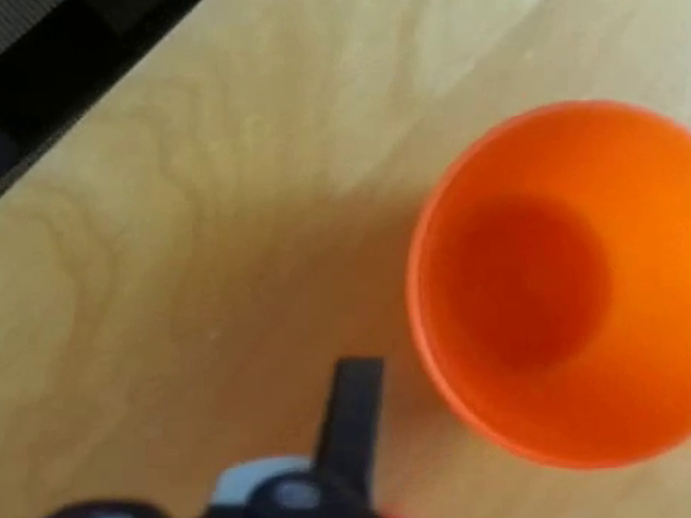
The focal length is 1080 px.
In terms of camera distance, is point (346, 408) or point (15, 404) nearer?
point (346, 408)

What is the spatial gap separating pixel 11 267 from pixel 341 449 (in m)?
0.20

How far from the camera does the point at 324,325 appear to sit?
0.992 feet

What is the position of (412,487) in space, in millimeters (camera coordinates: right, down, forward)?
(19, 65, 302)

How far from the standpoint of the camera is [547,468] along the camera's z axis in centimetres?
30.2

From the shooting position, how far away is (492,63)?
0.994ft

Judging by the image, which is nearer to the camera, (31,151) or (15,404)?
(15,404)

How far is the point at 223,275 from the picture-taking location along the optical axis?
302mm

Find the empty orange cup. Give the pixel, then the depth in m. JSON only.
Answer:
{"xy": [591, 278], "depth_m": 0.293}

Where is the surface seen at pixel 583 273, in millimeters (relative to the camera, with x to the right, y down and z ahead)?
(66, 4, 293)

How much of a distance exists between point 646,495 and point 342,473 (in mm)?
204

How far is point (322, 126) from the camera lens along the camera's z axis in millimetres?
303

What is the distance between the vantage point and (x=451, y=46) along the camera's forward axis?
0.30m

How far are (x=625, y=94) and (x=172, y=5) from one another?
28.62 inches

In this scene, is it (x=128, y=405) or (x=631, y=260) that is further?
(x=128, y=405)

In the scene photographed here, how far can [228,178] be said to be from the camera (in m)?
0.30

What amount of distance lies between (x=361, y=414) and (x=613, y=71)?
0.20 m

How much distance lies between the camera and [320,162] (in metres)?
0.30
